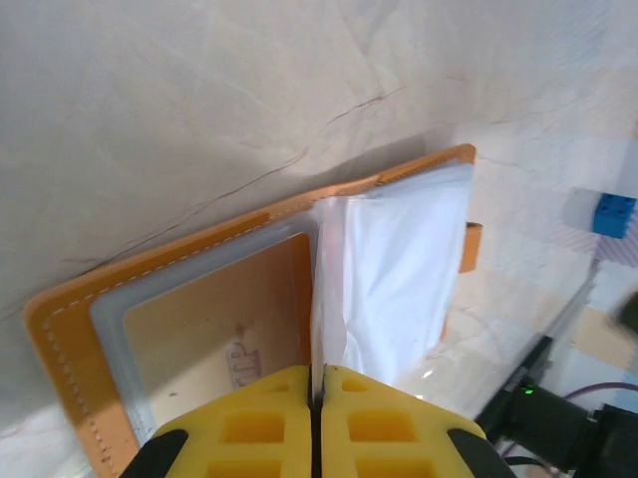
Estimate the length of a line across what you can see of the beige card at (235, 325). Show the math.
Actual size ≈ 5.1 cm
Opposite edges: (138, 368), (308, 295)
Size in pixels = √((308 − 138)² + (368 − 295)²) = 185 px
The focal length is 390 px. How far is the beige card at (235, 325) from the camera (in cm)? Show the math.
Distance = focal length × actual size / size in pixels = 390 × 5.1 / 185 = 10.8 cm
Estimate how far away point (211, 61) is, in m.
0.087
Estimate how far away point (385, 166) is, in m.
0.143
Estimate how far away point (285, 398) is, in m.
0.073
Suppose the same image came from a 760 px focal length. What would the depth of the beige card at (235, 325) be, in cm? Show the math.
Distance = focal length × actual size / size in pixels = 760 × 5.1 / 185 = 21.0 cm
